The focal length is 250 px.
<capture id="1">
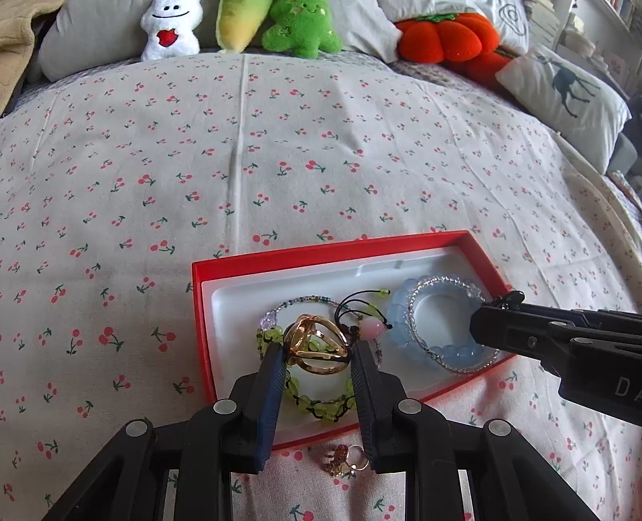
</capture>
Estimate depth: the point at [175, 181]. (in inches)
9.2
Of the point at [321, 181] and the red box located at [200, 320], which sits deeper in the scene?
point at [321, 181]
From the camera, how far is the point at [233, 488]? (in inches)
4.7
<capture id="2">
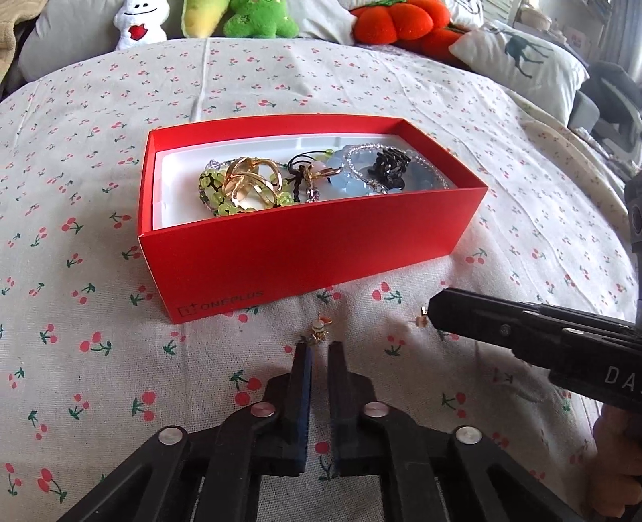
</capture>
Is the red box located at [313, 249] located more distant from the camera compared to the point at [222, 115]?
No
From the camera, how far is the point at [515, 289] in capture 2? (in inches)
6.8
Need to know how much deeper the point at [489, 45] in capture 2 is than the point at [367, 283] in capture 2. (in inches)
14.9
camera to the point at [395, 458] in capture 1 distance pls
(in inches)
2.5
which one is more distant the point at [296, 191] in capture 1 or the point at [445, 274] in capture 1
point at [296, 191] in capture 1
